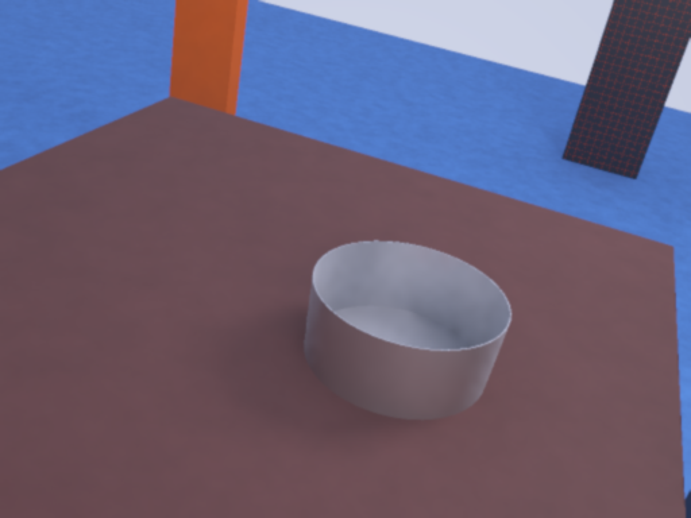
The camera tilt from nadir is 62°.
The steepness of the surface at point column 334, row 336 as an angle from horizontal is 88°.
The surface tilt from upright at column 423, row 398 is 3°.
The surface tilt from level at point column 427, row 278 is 87°.
